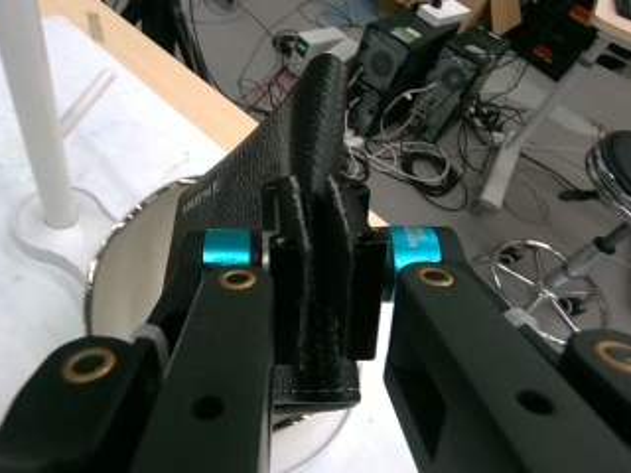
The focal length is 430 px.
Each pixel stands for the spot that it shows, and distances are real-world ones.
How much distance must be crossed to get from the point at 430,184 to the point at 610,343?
1473 mm

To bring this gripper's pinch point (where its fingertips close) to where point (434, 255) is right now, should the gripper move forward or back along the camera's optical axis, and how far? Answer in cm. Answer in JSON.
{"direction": "back", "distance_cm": 2.0}

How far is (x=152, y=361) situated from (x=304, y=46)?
1.671 m

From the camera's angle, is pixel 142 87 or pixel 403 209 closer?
pixel 142 87

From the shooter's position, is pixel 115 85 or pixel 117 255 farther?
pixel 115 85

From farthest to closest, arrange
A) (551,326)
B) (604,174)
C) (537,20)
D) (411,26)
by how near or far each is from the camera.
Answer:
(537,20)
(411,26)
(551,326)
(604,174)

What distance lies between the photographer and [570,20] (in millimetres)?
2222

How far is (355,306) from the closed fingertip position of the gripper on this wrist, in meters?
0.023

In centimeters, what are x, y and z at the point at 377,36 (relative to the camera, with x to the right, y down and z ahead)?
(18.7, -61.1, 132.8)

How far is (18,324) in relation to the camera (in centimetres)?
23.4

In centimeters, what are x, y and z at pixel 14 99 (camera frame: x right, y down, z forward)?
(-14.9, -6.8, 19.8)

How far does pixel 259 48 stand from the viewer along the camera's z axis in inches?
69.28

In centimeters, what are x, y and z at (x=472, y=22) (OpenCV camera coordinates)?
(69.4, -95.6, 197.7)

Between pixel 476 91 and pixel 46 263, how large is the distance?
5.096 feet

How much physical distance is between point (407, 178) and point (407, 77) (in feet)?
1.062

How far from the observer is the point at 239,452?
0.148ft

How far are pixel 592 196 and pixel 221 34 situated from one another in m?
1.472

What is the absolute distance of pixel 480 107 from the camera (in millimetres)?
1814

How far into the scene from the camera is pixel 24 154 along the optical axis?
31.1 cm

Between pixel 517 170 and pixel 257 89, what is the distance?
1.042 m

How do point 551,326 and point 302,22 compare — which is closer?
point 551,326

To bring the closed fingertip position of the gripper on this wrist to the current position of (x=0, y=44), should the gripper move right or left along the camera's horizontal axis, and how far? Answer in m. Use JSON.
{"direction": "left", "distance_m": 0.138}

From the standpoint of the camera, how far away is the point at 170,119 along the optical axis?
1.252 feet

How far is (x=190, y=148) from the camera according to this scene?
36.6 cm

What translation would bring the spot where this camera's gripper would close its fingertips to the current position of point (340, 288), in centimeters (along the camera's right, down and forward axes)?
(0.7, 0.3, -1.4)

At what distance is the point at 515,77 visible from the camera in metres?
2.175

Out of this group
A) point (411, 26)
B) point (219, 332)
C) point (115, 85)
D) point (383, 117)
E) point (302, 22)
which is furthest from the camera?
point (302, 22)
